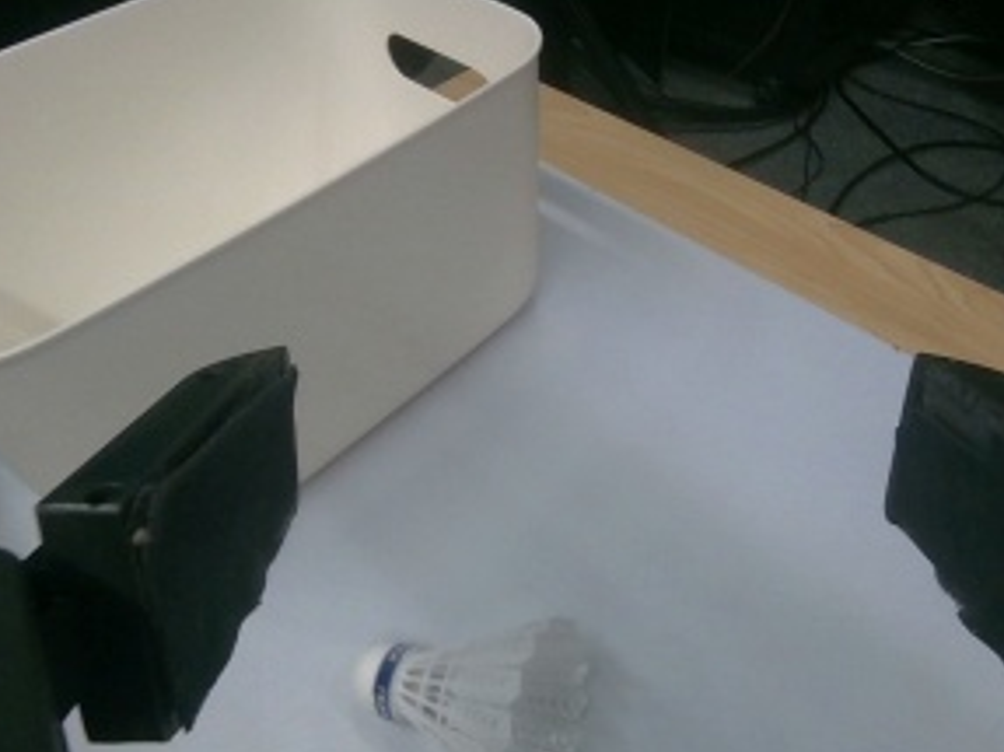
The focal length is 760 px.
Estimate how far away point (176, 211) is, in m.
0.412
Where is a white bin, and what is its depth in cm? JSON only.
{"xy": [176, 190], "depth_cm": 40.7}
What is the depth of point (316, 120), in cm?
44.4
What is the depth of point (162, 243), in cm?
41.4
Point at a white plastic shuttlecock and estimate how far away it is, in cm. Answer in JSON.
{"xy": [488, 694], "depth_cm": 23.4}
